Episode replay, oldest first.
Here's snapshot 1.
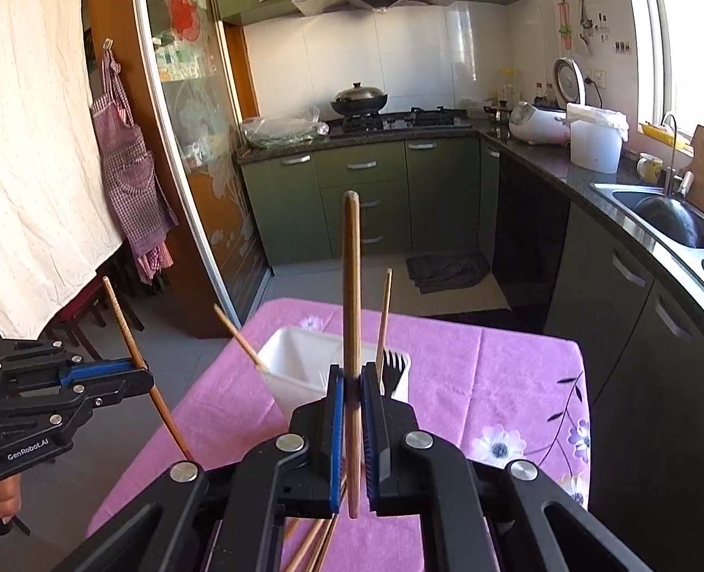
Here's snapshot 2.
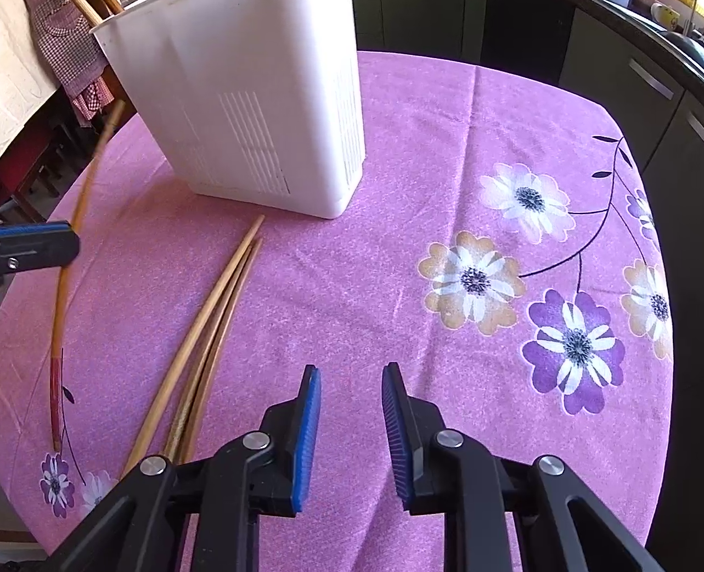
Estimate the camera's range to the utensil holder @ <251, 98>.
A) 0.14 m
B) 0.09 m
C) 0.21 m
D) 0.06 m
A) 0.14 m
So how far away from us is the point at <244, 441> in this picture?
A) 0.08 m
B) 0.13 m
A) 0.08 m
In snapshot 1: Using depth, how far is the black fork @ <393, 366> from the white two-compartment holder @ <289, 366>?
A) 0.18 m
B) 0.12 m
B) 0.12 m
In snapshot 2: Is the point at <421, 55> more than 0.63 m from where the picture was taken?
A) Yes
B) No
A) Yes
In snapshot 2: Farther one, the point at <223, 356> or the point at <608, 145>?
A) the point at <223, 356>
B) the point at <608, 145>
B) the point at <608, 145>
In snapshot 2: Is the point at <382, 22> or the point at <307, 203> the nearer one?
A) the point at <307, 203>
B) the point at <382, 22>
A) the point at <307, 203>
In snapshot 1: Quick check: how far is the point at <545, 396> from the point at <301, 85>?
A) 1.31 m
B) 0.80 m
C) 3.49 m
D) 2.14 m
D) 2.14 m
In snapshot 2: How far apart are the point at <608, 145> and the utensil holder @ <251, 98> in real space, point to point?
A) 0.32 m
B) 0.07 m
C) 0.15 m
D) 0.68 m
A) 0.32 m
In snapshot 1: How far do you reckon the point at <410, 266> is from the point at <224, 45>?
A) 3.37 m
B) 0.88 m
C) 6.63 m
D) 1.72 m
D) 1.72 m
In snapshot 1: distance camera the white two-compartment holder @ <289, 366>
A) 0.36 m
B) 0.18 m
A) 0.36 m
